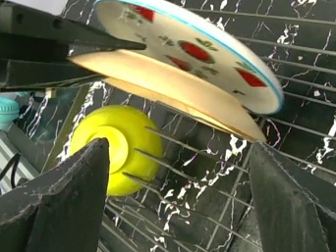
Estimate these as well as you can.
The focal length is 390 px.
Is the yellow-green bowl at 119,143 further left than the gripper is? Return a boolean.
True
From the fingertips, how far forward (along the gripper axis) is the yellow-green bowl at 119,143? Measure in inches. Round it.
6
